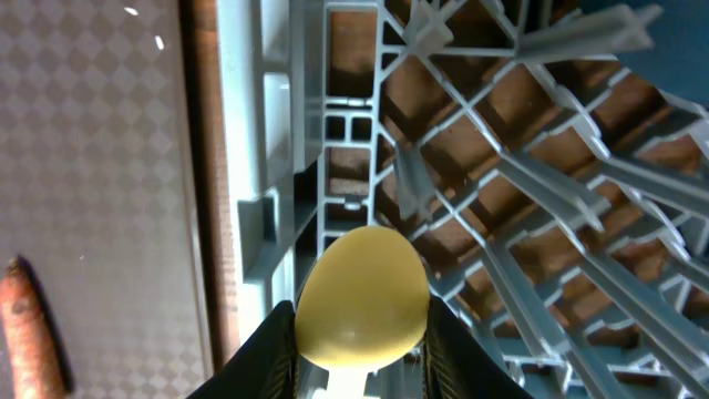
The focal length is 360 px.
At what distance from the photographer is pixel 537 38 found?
5.65 inches

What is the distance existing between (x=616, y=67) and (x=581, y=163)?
0.160ft

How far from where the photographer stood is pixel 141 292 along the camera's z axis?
246 millimetres

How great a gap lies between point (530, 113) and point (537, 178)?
0.066 m

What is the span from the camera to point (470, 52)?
0.165 meters

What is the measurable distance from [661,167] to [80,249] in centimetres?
33.0

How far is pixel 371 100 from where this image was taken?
0.586ft

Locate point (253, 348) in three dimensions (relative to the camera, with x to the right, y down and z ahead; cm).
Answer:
(-1.9, 2.9, 6.8)

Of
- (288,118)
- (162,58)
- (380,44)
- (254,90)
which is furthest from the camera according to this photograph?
(162,58)

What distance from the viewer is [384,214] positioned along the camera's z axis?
21.3 cm

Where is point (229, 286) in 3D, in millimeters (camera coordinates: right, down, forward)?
(-82, 60, 242)

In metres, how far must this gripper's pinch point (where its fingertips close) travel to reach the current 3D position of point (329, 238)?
0.115

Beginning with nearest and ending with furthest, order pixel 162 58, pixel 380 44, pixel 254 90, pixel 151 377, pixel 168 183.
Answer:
pixel 254 90
pixel 380 44
pixel 162 58
pixel 168 183
pixel 151 377

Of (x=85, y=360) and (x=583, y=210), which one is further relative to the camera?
(x=85, y=360)

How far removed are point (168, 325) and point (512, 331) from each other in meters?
0.234

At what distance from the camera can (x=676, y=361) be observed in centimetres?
13.4

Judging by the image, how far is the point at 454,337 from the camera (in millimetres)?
72

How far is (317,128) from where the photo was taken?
171 mm

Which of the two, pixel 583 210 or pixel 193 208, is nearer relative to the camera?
pixel 583 210

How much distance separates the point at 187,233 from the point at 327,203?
9.7cm

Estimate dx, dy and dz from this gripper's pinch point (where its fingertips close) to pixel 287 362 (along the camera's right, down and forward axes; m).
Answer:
(-0.014, 0.002, -0.014)

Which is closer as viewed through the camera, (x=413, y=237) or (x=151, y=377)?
(x=413, y=237)

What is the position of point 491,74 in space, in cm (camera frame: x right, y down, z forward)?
(6.9, -6.1, 17.7)

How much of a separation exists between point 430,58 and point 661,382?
0.247 meters

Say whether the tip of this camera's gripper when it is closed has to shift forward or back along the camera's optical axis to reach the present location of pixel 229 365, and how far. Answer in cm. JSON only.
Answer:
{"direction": "back", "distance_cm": 3.2}

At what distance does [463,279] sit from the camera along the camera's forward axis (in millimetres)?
198

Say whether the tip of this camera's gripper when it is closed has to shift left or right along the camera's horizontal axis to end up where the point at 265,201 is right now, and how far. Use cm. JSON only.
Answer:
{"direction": "left", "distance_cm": 3.1}
